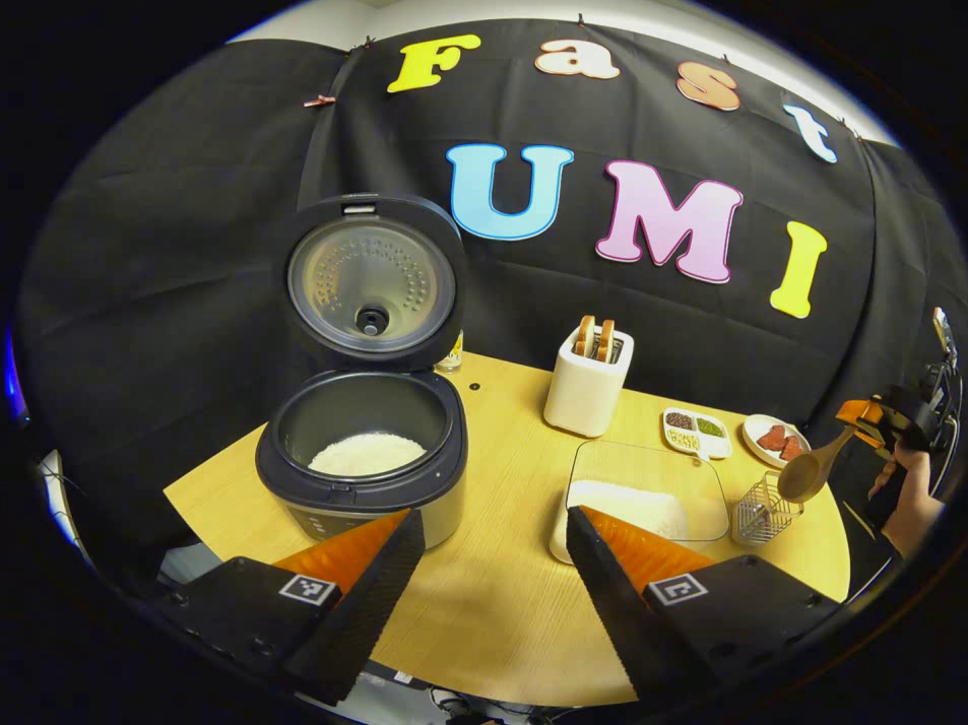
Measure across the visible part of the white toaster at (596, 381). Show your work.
Physical size ≈ 12.1 cm
Opposite edges: (553, 367), (621, 390)
Size in pixels = √((621 - 553)² + (390 - 367)²) = 72 px
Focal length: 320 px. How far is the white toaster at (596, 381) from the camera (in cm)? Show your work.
Depth = focal length × physical size / size in pixels = 320 × 12.1 / 72 = 53.8 cm
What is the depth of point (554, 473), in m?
0.47
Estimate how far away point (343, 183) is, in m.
0.78
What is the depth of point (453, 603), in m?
0.25
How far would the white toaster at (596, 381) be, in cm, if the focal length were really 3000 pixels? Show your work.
Depth = focal length × physical size / size in pixels = 3000 × 12.1 / 72 = 504.2 cm
